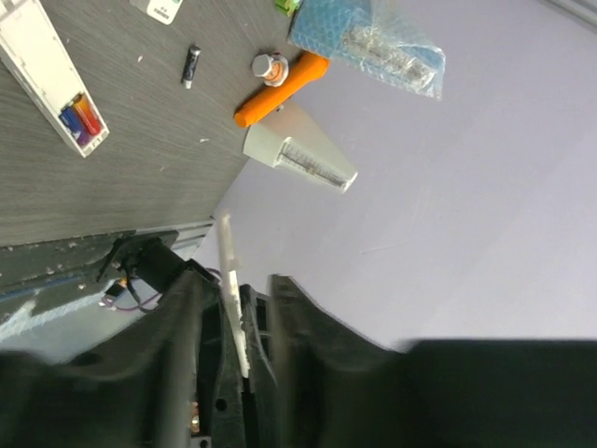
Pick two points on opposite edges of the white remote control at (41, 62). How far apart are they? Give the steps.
Real size ≈ 3.3 cm
Endpoints: (17, 81), (63, 47)
Size in the image = sqrt((63 - 17)^2 + (81 - 47)^2) = 57 px
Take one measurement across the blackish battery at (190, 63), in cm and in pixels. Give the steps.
Real size ≈ 4.3 cm
Endpoints: (184, 87), (196, 45)
Size in the image = sqrt((196 - 184)^2 + (87 - 45)^2) = 44 px
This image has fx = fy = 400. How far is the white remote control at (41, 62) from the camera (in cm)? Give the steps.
Depth = focal length * real size / size in the image = 400 * 3.3 / 57 = 23.2 cm
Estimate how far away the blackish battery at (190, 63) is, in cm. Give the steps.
Depth = focal length * real size / size in the image = 400 * 4.3 / 44 = 39.1 cm
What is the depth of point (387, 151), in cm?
82.8
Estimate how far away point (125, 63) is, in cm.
32.2
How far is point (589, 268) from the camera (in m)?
0.765
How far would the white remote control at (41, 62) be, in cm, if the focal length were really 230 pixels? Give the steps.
Depth = focal length * real size / size in the image = 230 * 3.3 / 57 = 13.3 cm
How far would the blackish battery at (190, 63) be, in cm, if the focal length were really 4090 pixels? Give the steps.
Depth = focal length * real size / size in the image = 4090 * 4.3 / 44 = 399.7 cm
